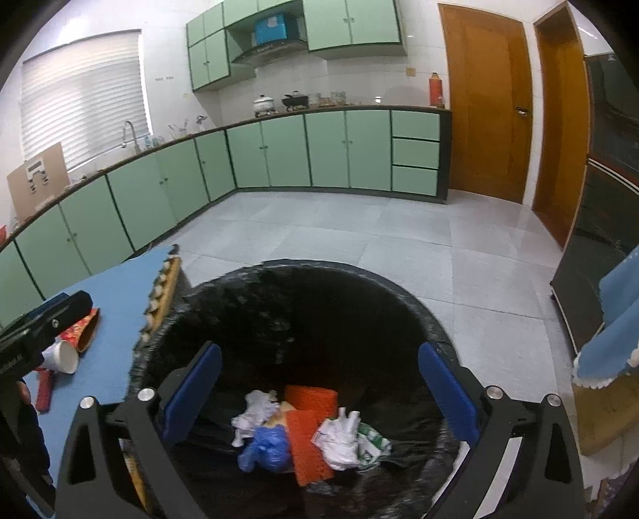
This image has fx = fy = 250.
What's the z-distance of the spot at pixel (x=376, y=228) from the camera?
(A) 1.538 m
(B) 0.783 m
(A)
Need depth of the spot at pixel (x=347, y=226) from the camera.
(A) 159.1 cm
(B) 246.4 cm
(A)
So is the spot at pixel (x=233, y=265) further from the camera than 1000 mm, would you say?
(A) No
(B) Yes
(B)
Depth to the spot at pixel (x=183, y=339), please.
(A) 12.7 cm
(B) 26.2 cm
(B)
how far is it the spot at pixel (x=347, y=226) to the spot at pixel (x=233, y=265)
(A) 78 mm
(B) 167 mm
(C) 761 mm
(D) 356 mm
(C)
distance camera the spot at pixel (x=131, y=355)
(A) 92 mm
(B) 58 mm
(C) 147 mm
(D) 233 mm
(D)
